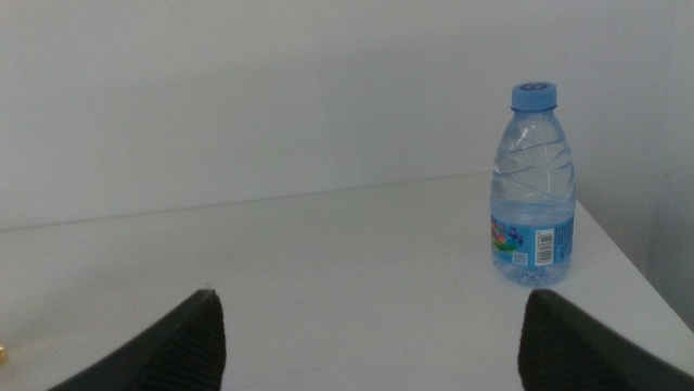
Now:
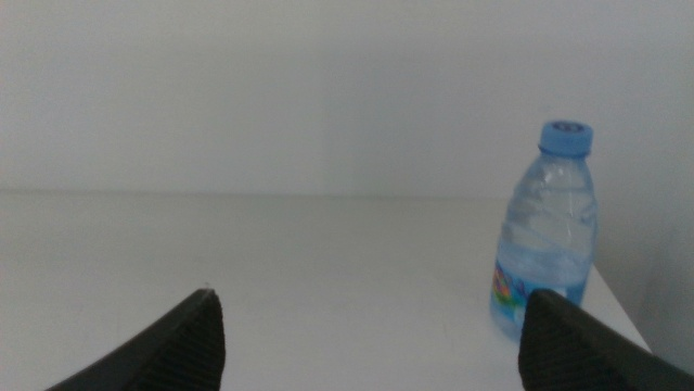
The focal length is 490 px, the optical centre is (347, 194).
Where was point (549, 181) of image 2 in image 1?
[525, 137]
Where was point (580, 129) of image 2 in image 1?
[545, 87]
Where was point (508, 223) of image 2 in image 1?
[495, 179]
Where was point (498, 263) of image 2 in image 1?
[492, 217]
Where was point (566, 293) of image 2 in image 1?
[554, 233]
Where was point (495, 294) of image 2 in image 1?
[494, 245]
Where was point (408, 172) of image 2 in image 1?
[409, 153]
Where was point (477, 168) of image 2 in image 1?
[473, 142]
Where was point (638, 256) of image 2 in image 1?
[636, 205]
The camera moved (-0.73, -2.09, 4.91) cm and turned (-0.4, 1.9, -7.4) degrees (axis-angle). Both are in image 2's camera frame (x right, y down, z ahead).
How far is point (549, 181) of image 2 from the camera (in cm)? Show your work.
In image 1: (525, 137)
Lens distortion: small
Corrected for the turn = (525, 137) rotated by (0.4, -1.9, 7.4) degrees = (513, 156)
Shift in x = 513 - 549 = -36 px
Pixels from centre = 513 - 347 = 166 px
Depth = (focal length * move right - pixels from centre * move ahead) / shift = (490 * (-0.73) - 166 * 4.91) / (-36) = (-357.7 - 815.06) / (-36) = -1172.76 / (-36) = 32.6 cm
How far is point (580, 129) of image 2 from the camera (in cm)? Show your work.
In image 1: (545, 87)
Lens distortion: small
Corrected for the turn = (545, 87) rotated by (0.4, -1.9, 7.4) degrees = (539, 110)
Shift in x = 539 - 580 = -41 px
Pixels from centre = 539 - 347 = 192 px
Depth = (focal length * move right - pixels from centre * move ahead) / shift = (490 * (-0.73) - 192 * 4.91) / (-41) = (-357.7 - 942.72) / (-41) = -1300.42 / (-41) = 31.7 cm
